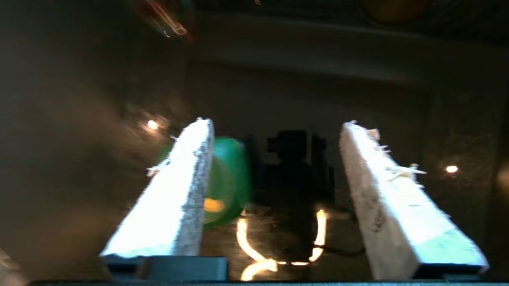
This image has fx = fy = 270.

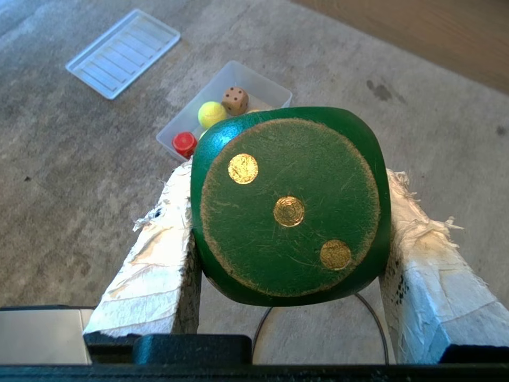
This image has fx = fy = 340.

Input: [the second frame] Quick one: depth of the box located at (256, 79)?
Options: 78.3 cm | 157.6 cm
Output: 78.3 cm
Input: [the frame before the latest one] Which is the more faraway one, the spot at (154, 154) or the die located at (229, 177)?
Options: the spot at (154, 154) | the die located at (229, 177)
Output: the spot at (154, 154)
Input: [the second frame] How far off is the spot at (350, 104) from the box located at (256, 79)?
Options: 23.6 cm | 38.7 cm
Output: 23.6 cm
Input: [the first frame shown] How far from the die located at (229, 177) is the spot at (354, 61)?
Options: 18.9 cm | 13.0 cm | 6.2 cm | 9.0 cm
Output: 13.0 cm
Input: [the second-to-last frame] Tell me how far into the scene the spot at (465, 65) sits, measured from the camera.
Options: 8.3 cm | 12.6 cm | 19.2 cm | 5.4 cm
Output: 19.2 cm
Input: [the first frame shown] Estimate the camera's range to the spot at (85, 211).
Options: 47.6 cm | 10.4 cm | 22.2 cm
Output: 22.2 cm
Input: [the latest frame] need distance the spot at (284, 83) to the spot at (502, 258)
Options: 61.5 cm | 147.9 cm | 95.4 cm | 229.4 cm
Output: 61.5 cm
